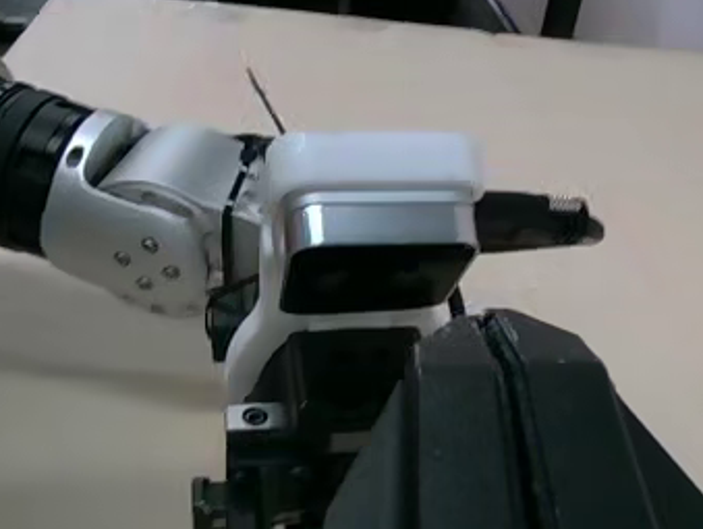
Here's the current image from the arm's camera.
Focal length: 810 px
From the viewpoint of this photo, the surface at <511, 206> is 0.20 m away.
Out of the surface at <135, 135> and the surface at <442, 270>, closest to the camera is the surface at <442, 270>.
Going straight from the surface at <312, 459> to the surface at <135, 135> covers 0.15 m.
